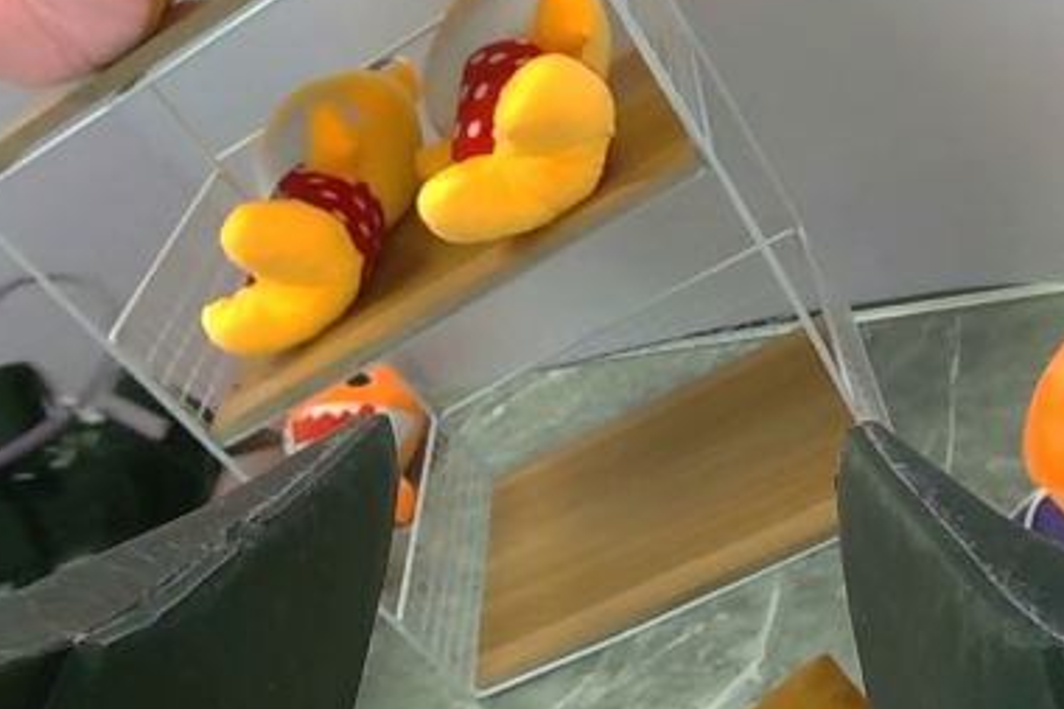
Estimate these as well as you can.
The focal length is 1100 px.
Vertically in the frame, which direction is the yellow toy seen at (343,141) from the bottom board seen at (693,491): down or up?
up
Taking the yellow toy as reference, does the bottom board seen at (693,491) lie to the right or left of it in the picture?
right
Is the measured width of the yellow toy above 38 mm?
yep
